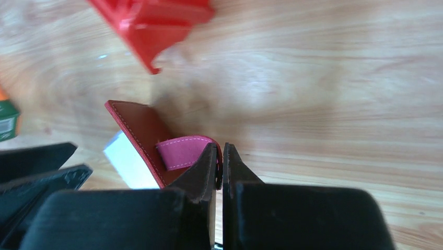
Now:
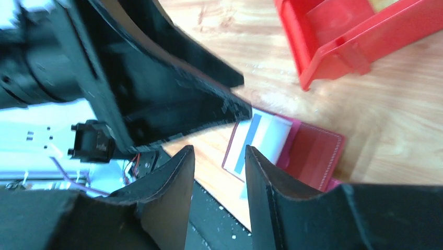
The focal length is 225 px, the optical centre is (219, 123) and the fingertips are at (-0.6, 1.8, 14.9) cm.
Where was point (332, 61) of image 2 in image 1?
[151, 31]
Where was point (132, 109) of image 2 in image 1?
out of view
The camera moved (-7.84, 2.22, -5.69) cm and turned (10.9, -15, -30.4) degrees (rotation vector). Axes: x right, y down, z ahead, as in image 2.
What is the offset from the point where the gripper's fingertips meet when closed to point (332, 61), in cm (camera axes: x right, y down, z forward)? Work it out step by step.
In image 1: (151, 31)
Lens distortion: small
With the camera's turn undone = (151, 31) rotated by (-10.9, 15, 30.4) degrees = (252, 72)
Shift in x = 252 - 332 = -80 px
Pixels from centre = 252 - 219 = 33 px
Depth = (focal length * move right - pixels from centre * move ahead) / shift = (225 * (-7.84) - 33 * (-5.69)) / (-80) = (-1764 - (-187.77)) / (-80) = -1576.23 / (-80) = 19.7 cm
Right of the camera: about 10.1 cm
Down from the camera: about -5.5 cm
Offset = (right, down, depth) - fingertips = (10.1, -5.5, 19.7) - (-0.6, 1.8, 14.9) = (10.7, -7.3, 4.8) cm
Would closing now pinch that exact spot? no
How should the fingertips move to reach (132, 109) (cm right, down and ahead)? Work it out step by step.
In image 1: out of view, so can't triangulate
Depth by eye: about 13.4 cm
Right of the camera = (x - centre x) * depth / focal length = (132 - 219) * 13.4 / 225 = -5.2 cm
Down from the camera = (y - centre y) * depth / focal length = (109 - 123) * 13.4 / 225 = -0.8 cm
Offset = (right, down, depth) - fingertips = (-5.2, -0.8, 13.4) - (-0.6, 1.8, 14.9) = (-4.6, -2.6, -1.5) cm
Would closing now pinch that exact spot? no
